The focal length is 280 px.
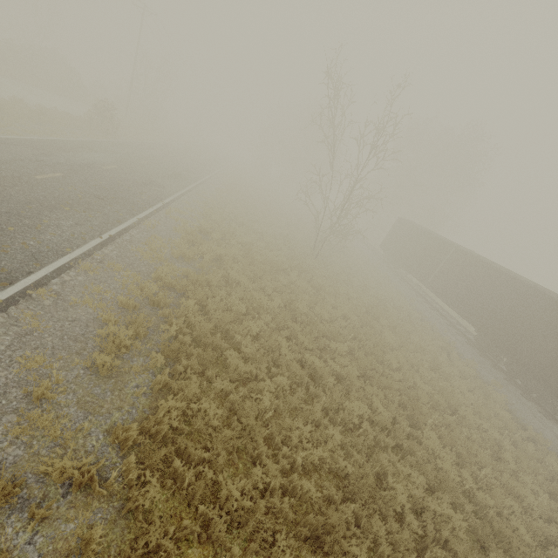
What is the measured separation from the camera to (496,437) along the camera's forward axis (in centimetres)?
1006

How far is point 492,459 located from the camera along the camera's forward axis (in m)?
8.50

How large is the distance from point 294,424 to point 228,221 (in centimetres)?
1470

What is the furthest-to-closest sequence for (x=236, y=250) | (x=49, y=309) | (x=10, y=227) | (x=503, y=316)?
(x=503, y=316)
(x=236, y=250)
(x=10, y=227)
(x=49, y=309)

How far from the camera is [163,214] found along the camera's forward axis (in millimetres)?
14242

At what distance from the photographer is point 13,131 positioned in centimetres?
1424

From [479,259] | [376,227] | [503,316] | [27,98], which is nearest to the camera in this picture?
[503,316]

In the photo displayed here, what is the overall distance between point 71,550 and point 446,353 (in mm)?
17443

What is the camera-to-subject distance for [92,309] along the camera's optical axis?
6812 mm

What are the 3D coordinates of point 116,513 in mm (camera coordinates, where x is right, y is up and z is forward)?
(-2318, -3337, 3977)

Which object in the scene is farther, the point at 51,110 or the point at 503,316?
the point at 51,110

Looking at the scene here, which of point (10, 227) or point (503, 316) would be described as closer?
point (10, 227)

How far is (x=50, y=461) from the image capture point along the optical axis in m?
3.69

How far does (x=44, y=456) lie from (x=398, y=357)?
10986mm

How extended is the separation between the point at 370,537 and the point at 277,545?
186cm

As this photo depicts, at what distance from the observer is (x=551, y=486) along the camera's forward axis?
29.1ft

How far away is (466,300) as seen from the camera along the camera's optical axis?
60.2 ft

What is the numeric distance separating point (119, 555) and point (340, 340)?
344 inches

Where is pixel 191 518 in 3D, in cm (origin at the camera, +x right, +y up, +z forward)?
(-138, -377, 439)

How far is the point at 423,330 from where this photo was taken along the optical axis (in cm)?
1738

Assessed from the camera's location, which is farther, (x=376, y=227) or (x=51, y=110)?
(x=376, y=227)
